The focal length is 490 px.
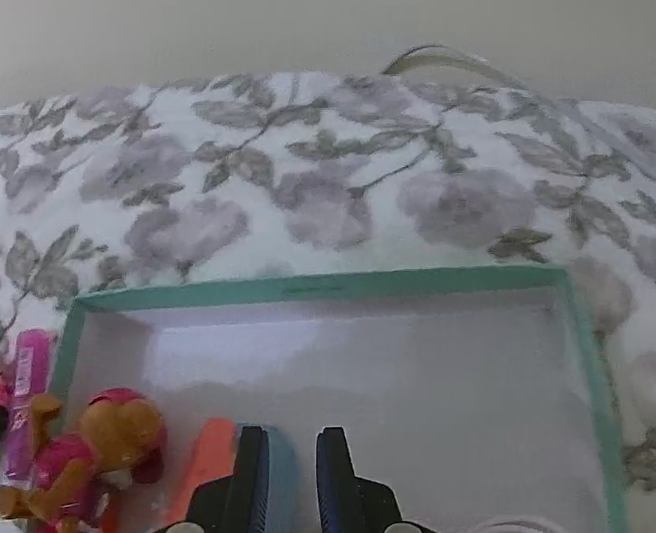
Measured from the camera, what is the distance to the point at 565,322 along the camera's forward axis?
20.3 cm

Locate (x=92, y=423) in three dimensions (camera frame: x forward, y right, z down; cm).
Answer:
(16.0, -8.7, 5.7)

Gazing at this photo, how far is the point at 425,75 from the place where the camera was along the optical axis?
354 millimetres

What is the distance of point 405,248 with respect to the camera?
9.86 inches

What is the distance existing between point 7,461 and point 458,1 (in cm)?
40.8

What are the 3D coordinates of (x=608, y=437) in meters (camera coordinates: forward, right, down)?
(0.161, 0.112, 0.063)

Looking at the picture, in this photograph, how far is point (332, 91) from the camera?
33.4cm

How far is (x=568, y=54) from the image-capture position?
0.34m

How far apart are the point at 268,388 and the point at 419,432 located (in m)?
0.07

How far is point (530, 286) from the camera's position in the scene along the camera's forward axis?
0.698ft

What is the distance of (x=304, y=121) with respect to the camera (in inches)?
12.39

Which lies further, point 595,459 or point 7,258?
point 7,258

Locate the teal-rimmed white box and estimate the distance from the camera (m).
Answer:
(318, 285), 0.211 m

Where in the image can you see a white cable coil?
[516, 532]

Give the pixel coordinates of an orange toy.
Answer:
[215, 459]

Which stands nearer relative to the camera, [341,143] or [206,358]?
[206,358]

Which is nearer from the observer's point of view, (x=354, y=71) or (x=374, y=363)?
(x=374, y=363)

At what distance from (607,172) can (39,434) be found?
13.76 inches

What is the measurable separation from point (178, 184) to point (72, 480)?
194 millimetres

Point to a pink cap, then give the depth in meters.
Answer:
(148,469), 0.171 meters

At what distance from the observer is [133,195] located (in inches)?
11.28
